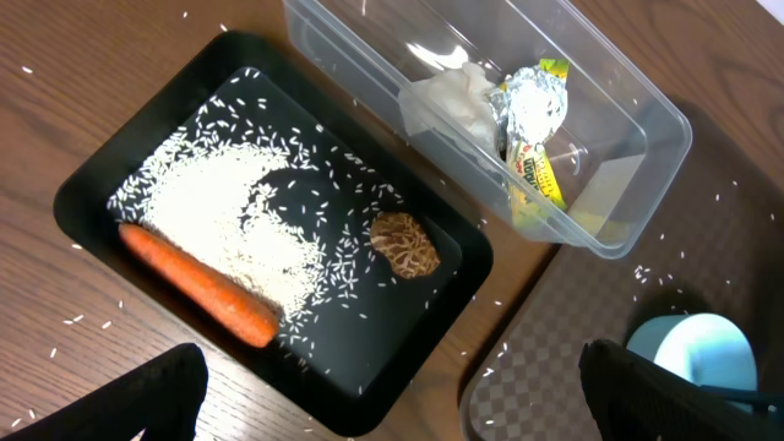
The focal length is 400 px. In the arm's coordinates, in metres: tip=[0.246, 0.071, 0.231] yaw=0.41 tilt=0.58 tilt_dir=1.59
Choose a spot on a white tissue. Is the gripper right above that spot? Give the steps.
White tissue: pixel (456, 90)
Going straight down, the gripper lands at: (322, 283)
Error right in the image ≈ 0.107 m
Error up in the image ≈ 0.166 m
Image right, in the arm's axes = (cos(yaw), sin(yaw)) = (cos(0.41), sin(0.41)) = (0.917, 0.399)
Image up, in the arm's axes = (-sin(yaw), cos(yaw)) = (-0.399, 0.917)
Move = error right × image right + error up × image up = 0.107 × (0.917, 0.399) + 0.166 × (-0.399, 0.917) = (0.032, 0.195) m
Goal = tip + move = (0.246, 0.071) + (0.032, 0.195) = (0.278, 0.266) m
Length of the move = √(0.032² + 0.195²) = 0.198 m
Lined up (within 0.02 m)? 0.198 ≥ 0.02, so no
